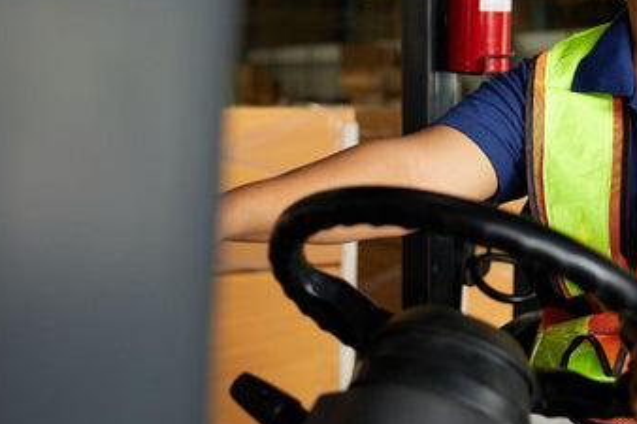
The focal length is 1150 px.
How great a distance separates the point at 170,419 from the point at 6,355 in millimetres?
86

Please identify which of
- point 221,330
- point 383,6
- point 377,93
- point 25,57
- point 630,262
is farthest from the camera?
point 383,6

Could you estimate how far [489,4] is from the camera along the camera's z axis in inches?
92.6

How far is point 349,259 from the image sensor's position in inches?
140

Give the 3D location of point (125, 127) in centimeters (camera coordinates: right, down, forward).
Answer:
(-8, -4, 50)

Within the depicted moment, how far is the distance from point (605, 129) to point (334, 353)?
1.80 metres

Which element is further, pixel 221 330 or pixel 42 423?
pixel 221 330

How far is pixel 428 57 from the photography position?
2.41 meters

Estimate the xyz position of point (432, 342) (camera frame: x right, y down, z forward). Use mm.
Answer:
(113, 128, 1146)

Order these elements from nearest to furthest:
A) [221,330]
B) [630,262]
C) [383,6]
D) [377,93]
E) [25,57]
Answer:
[25,57]
[630,262]
[221,330]
[377,93]
[383,6]

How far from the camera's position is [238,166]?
322 centimetres

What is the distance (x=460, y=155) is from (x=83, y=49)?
1515mm

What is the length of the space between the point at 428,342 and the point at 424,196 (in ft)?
0.47

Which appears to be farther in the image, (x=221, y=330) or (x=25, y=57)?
(x=221, y=330)

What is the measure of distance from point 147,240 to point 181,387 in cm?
7

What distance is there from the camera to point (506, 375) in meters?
1.16

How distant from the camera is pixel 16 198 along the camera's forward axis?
0.47m

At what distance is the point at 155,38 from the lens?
0.50m

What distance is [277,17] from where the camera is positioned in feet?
102

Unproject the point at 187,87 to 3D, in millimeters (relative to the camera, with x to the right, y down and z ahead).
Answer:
(-59, -56, 513)

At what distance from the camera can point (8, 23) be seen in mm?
466

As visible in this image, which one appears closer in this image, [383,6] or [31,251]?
[31,251]

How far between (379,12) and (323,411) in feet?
99.8
